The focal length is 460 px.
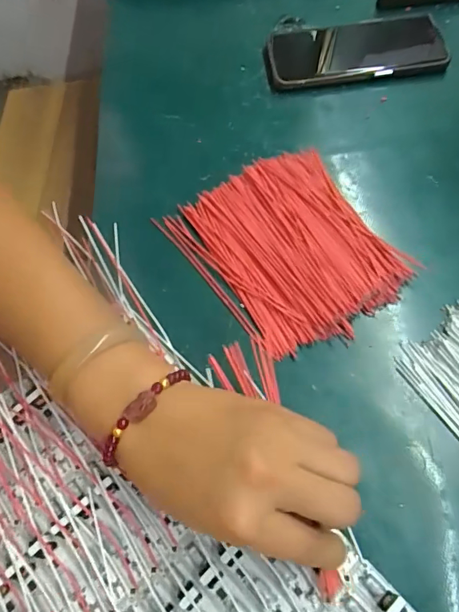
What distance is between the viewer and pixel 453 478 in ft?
0.89

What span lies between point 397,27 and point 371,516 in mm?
425

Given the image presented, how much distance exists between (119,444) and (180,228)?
0.18m

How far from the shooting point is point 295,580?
249mm

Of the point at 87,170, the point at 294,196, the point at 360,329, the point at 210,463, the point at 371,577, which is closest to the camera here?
the point at 210,463

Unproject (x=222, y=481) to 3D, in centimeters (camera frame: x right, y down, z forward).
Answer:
(-0.3, 7.8, 20.1)

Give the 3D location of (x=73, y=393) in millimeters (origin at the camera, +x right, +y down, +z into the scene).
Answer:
(-83, 46, 241)

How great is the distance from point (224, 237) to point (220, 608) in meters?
0.24

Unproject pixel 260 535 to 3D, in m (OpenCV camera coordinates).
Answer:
(0.013, 0.098, 0.196)

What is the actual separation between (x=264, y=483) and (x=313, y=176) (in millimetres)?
250

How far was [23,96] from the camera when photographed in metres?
0.75

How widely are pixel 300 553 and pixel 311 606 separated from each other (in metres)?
0.06

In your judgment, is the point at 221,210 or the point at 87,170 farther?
the point at 87,170

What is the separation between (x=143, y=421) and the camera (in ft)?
0.77

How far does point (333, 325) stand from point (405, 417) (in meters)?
0.07

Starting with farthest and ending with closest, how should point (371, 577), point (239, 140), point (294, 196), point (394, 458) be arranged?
point (239, 140), point (294, 196), point (394, 458), point (371, 577)

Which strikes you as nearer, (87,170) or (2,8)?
(87,170)

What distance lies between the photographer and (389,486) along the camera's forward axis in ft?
0.89

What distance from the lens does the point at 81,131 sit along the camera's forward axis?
70.1 centimetres

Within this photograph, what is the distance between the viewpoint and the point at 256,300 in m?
0.32

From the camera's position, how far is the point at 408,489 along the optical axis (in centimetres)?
26.9

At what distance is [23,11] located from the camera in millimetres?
1280

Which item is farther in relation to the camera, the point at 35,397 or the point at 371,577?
the point at 35,397
